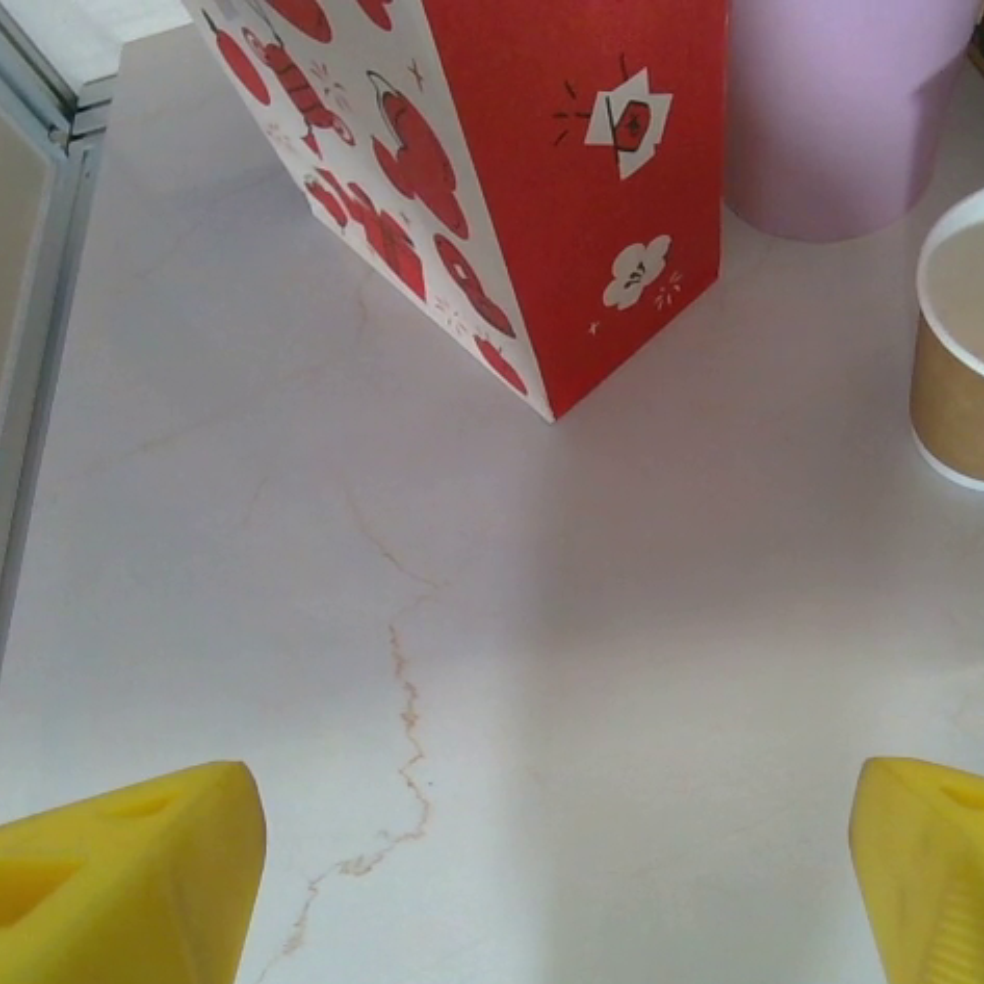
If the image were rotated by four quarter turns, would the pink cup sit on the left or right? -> Right.
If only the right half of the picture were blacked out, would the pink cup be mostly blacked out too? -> Yes.
